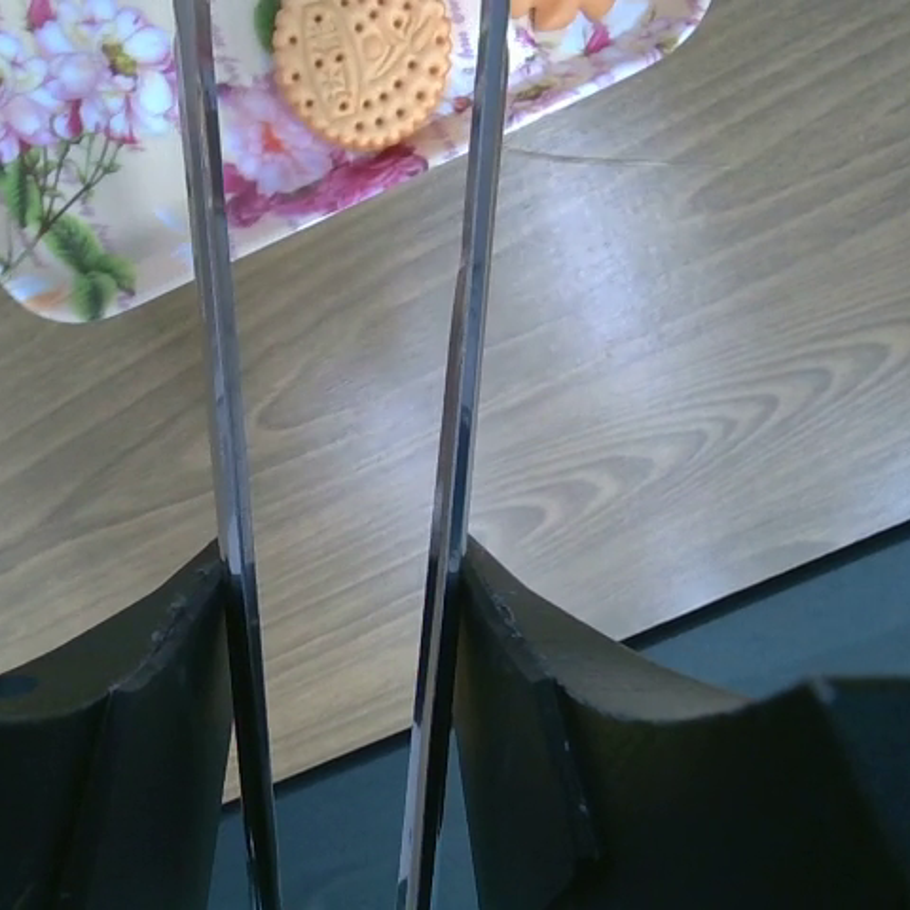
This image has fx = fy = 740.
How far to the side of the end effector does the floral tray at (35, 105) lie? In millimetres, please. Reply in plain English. The horizontal offset in the image from the tool tip to the floral tray at (35, 105) is 85 mm left.
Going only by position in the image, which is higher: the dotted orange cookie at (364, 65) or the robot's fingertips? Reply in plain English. The dotted orange cookie at (364, 65) is higher in the image.
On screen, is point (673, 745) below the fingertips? Yes.
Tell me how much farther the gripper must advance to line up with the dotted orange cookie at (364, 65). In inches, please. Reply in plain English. Projected onto the approach axis, the distance from the fingertips to the dotted orange cookie at (364, 65) comes to 5 in.
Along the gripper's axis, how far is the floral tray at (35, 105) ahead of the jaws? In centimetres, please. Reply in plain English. For the fingertips to be even with the floral tray at (35, 105), the arm must advance 12 cm.
